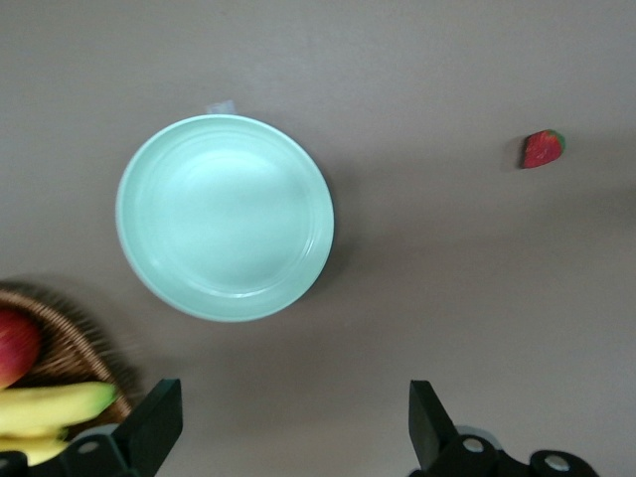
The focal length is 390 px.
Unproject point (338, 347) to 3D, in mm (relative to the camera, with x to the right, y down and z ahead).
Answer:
(19, 116, 427)

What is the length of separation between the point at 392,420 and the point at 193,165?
0.365 m

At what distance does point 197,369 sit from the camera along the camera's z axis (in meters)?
0.429

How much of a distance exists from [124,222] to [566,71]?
43.1cm

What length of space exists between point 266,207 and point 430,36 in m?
0.213

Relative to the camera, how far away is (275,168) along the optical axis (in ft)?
1.185

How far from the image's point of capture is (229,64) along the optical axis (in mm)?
339

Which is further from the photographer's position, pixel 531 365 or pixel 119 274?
pixel 531 365

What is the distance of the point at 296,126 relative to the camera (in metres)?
0.357

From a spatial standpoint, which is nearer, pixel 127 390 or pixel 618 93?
pixel 618 93

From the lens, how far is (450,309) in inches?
16.46

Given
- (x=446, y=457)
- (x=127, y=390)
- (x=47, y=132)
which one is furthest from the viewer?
(x=127, y=390)

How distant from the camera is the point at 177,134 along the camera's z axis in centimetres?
33.8

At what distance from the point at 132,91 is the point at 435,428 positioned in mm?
360

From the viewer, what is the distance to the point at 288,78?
34.4cm

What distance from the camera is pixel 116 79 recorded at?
0.339 m

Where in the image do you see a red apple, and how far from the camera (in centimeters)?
[15, 344], 35.3 centimeters

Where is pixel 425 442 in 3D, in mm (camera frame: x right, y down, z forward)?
(34, 65, 125)
